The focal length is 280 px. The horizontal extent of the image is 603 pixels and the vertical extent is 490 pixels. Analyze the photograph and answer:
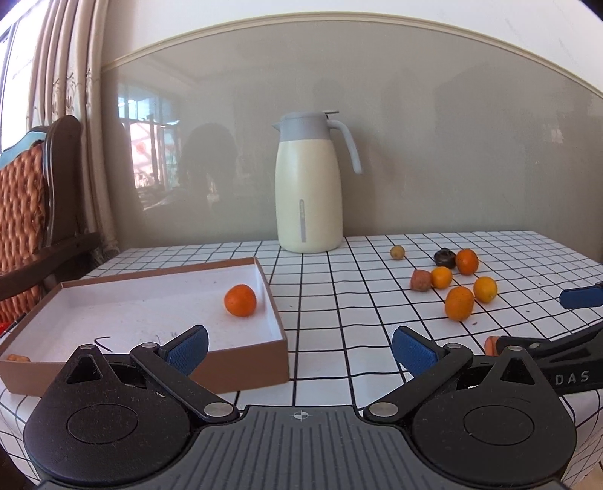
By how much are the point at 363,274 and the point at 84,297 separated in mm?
457

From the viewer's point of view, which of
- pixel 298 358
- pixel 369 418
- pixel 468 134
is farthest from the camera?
pixel 468 134

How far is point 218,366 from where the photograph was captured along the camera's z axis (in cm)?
20.7

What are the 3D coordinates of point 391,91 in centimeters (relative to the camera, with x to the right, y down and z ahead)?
(21.7, -40.8, 56.8)

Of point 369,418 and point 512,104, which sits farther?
point 512,104

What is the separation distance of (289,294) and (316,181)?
0.229m

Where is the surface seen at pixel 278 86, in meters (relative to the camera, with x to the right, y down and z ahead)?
(-0.054, -0.411, 0.579)

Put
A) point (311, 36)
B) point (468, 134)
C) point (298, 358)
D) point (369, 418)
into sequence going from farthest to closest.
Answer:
point (468, 134), point (311, 36), point (298, 358), point (369, 418)

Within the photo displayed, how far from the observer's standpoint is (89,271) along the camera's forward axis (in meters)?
0.614

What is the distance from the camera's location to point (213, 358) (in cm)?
20.4

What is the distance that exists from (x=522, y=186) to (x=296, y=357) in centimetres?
80.0

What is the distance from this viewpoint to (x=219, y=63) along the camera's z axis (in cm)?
55.8

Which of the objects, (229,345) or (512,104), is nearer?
(229,345)

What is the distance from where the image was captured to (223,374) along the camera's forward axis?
21.1 centimetres

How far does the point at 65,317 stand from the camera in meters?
0.319

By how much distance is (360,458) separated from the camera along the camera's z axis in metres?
0.045

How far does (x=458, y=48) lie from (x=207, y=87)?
67.0 centimetres

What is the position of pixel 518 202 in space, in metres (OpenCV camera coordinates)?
(0.634, -0.168, 0.630)

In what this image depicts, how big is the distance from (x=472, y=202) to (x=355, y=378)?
63.6 centimetres

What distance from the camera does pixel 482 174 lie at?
616 mm

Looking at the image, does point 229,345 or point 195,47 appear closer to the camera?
point 229,345

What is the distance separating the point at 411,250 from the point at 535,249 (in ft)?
1.085

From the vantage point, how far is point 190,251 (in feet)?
2.015
